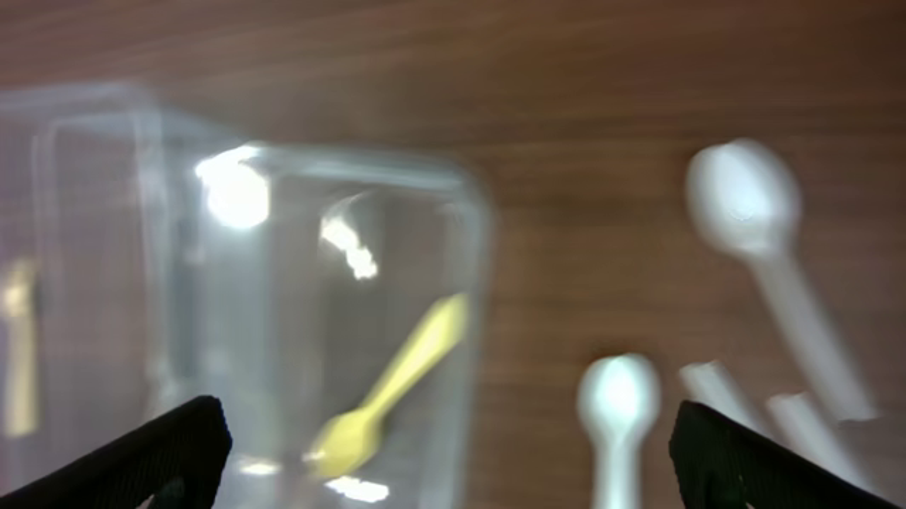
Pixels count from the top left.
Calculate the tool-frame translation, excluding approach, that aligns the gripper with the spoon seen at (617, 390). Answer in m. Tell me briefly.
You'd move 0.098m to the right and 0.114m down.
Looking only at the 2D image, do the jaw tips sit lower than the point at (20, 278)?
Yes.
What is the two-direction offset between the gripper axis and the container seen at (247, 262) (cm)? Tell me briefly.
It's 14.9cm to the left and 7.4cm down.
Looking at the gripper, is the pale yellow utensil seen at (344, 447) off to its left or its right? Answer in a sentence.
Horizontally, the pale yellow utensil seen at (344, 447) is offset from the gripper to the left.
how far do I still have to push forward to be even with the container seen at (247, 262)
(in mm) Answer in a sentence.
Measured along the approach axis, the fingertips are short of the container seen at (247, 262) by 230mm.
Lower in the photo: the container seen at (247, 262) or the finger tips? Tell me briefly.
In the photo, the finger tips appear lower than the container seen at (247, 262).
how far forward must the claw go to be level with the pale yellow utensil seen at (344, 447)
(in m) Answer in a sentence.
Projected onto the approach axis, the distance from the fingertips to the pale yellow utensil seen at (344, 447) comes to 0.168m.
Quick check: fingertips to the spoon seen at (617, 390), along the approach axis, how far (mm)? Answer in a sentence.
The approach-axis offset between the TCP and the spoon seen at (617, 390) is 139mm.
